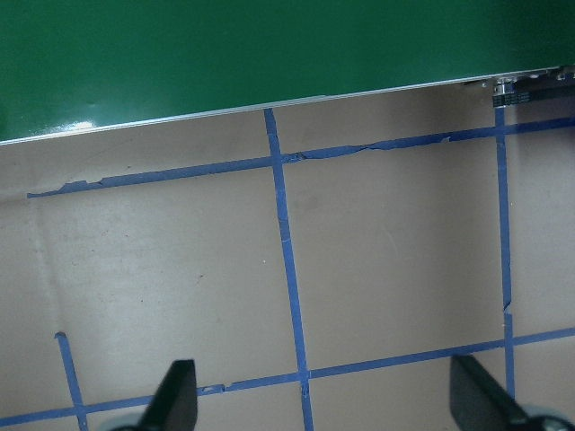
Query: In this picture, how far from the camera is the spot at [4, 294] in inches? A rough figure will do.
Result: Approximately 17 inches.
Query: Answer this for the image: the spot at [497, 25] closer to the camera than the spot at [393, 94]? True or false?
Result: true
Query: What's the z-distance of the spot at [243, 226] from the camera in inches? A rough figure will do.
Result: Estimated at 17 inches.
Query: What is the depth value of the spot at [181, 325] in inches? A rough figure will do.
Result: It's 18 inches away.
Query: how far is the spot at [229, 181] from the spot at [181, 325] in real life
(Unit: inches) A rough figure will do.
Result: ~6 inches
